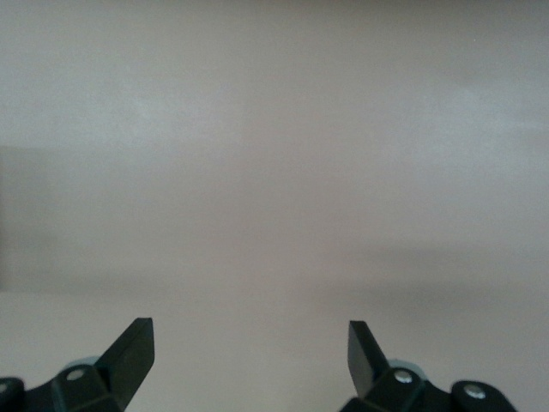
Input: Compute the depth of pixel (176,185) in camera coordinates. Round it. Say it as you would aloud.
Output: fifty-five centimetres
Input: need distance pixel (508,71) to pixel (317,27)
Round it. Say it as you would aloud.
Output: thirty-one centimetres
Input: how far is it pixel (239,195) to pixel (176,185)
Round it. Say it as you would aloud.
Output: eleven centimetres
